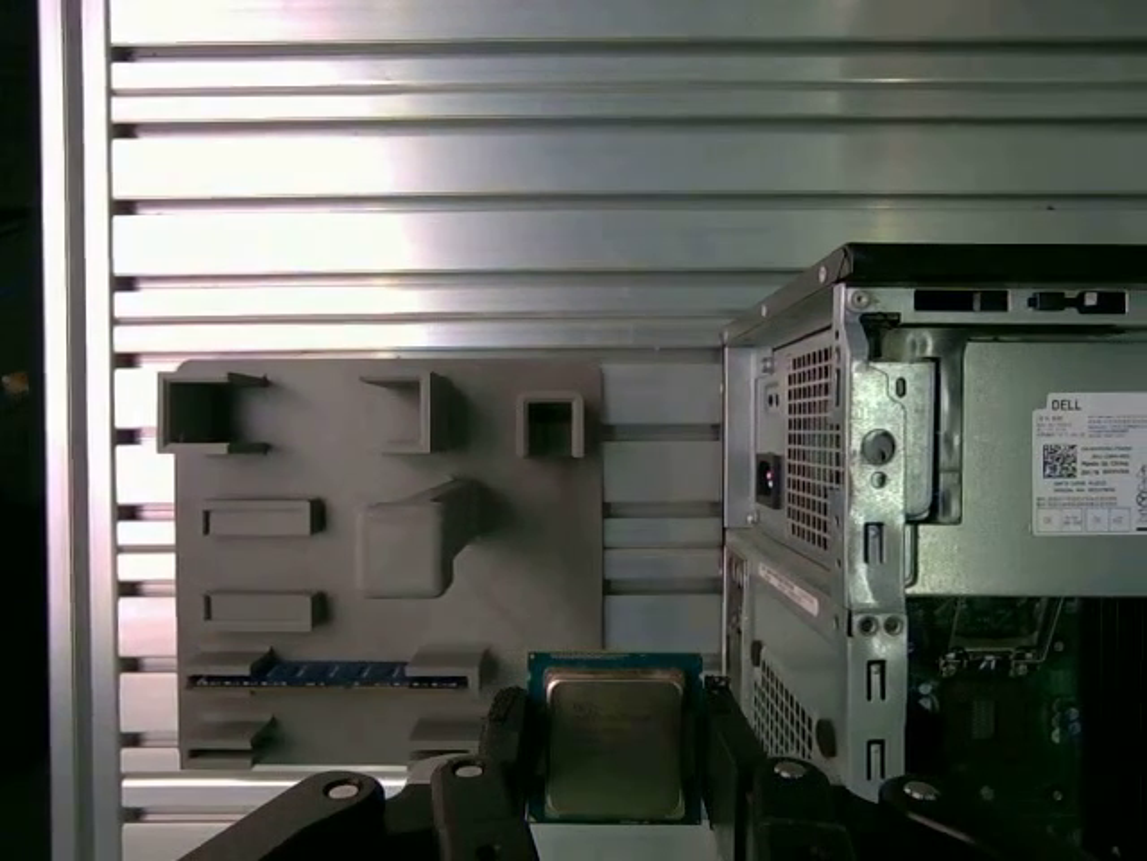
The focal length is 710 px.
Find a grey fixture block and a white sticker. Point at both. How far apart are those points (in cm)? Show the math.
Grey fixture block: at (413, 537), depth ≈ 22.2 cm
White sticker: at (1088, 438), depth ≈ 20.8 cm
Difference in the image plane ≈ 20.6 cm
Depth difference = 22.2 - 20.8 = 1.4 cm
Distance = √(difference in the image plane² + depth difference²) = √(20.6² + 1.4²) = 20.6 cm
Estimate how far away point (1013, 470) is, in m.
0.208
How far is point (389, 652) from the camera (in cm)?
36.2
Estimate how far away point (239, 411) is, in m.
0.362
